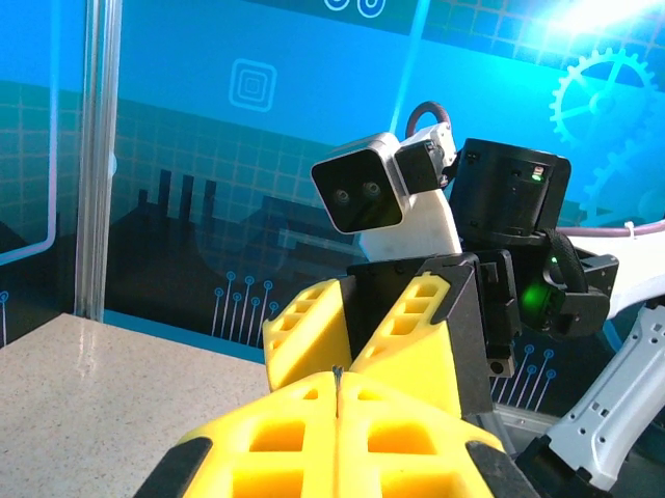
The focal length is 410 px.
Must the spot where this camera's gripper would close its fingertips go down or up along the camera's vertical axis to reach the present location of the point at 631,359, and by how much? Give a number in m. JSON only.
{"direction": "down", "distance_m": 0.083}

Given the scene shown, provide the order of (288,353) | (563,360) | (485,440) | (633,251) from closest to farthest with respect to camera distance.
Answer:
(485,440) < (288,353) < (633,251) < (563,360)

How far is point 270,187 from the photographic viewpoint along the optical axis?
0.716m

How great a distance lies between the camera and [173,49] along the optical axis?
669mm

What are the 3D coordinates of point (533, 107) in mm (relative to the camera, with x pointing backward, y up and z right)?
(-637, 224, 319)

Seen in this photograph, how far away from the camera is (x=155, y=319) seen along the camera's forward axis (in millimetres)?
812

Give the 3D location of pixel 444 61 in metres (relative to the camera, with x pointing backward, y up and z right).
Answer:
(-0.632, 0.294, 0.176)

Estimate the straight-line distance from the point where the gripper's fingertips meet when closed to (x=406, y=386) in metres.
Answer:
0.048

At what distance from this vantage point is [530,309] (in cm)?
27.9

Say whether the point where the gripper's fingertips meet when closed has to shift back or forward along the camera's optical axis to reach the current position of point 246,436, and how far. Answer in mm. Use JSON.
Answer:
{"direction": "back", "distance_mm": 26}

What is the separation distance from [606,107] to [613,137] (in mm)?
49

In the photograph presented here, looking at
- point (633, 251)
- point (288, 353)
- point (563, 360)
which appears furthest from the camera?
point (563, 360)

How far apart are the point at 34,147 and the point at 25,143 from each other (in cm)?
1.8

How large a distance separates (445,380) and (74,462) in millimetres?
521

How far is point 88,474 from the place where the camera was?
18.07 inches

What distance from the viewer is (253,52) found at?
0.657 meters

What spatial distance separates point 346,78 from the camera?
65.3 centimetres

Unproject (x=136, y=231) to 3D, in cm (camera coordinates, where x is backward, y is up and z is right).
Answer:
(-76.6, 3.1, -37.2)

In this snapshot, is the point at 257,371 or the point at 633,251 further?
the point at 257,371

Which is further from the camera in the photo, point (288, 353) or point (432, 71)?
point (432, 71)

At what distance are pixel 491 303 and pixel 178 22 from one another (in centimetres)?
69.6

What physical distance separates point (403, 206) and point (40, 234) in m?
0.687

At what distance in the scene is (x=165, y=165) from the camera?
0.725 m

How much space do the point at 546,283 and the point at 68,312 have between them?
823 millimetres

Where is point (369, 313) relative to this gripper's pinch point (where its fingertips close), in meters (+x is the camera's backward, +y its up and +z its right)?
(-0.123, -0.001, 0.018)

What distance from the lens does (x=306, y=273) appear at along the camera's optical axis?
0.751 m

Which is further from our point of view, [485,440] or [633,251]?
[633,251]
